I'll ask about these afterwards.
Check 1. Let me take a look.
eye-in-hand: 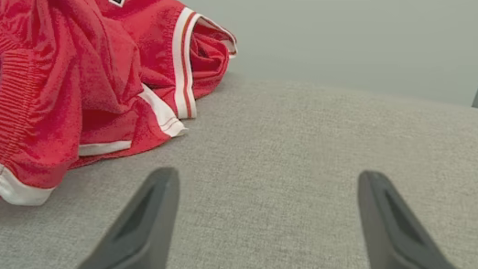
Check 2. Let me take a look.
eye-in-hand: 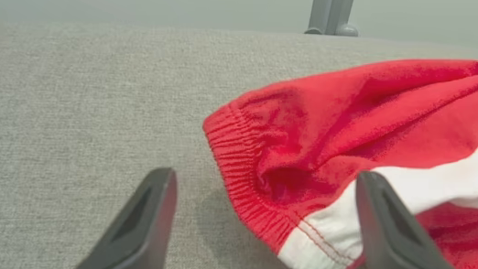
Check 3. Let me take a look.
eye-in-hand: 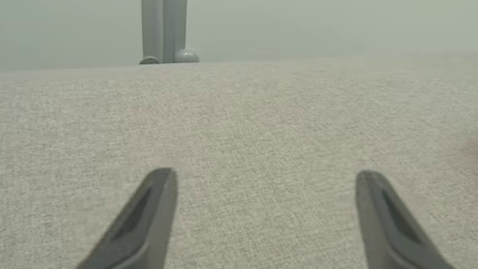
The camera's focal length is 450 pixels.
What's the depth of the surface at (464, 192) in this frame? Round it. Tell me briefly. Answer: The scene depth at the surface at (464, 192) is 27 cm.
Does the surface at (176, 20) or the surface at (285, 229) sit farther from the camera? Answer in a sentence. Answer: Out of the surface at (176, 20) and the surface at (285, 229), the one further from the camera is the surface at (176, 20).
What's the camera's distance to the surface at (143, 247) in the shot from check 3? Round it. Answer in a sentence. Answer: The range from the camera to the surface at (143, 247) in the shot from check 3 is 8 cm.
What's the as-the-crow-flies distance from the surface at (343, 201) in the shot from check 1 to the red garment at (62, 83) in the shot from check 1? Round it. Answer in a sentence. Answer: The direct distance between the surface at (343, 201) in the shot from check 1 and the red garment at (62, 83) in the shot from check 1 works out to 20 cm.
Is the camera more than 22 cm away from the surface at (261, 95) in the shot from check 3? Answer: yep
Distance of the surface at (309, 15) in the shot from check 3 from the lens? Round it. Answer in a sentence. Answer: The surface at (309, 15) in the shot from check 3 sits 79 cm from the camera.
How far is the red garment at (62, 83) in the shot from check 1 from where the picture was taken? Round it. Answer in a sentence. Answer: As far as I can tell, the red garment at (62, 83) in the shot from check 1 is 27 cm from the camera.
